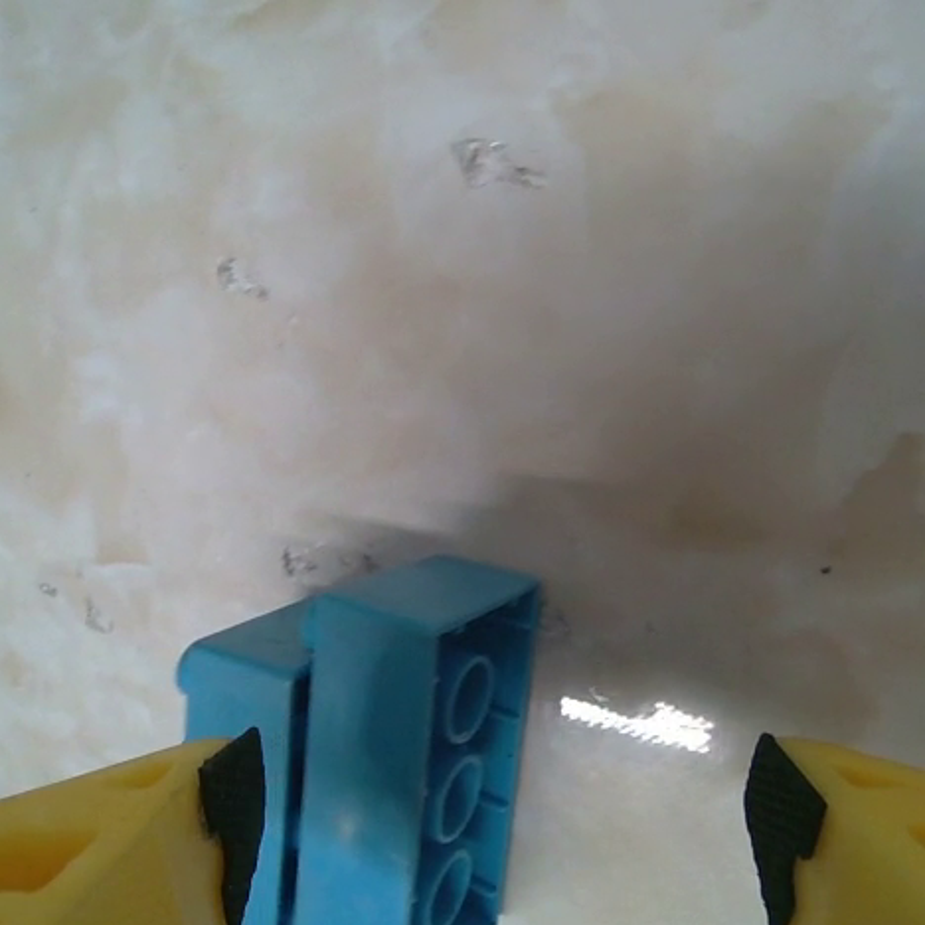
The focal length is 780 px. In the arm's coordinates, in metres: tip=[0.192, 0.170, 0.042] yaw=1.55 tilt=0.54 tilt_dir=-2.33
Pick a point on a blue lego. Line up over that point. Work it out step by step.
Blue lego: at (421, 647)
Going straight down, the gripper lands at: (589, 682)
Offset right in the image: about -0.013 m
Offset up in the image: about 0.014 m
Image right, in the arm's axes = (cos(yaw), sin(yaw)) = (cos(1.55), sin(1.55)) = (0.021, 1.000)
Image up, in the arm's axes = (-sin(yaw), cos(yaw)) = (-1.000, 0.021)
Move = offset right * image right + offset up * image up = -0.013 * (0.021, 1.000) + 0.014 * (-1.000, 0.021) = (-0.014, -0.013) m
Target = tip + move = (0.192, 0.170) + (-0.014, -0.013) = (0.178, 0.157) m
Distance to move = sqrt((-0.014)^2 + (-0.013)^2) = 0.019 m
Lined up before moving (within 0.02 m)? 0.019 < 0.02, so yes
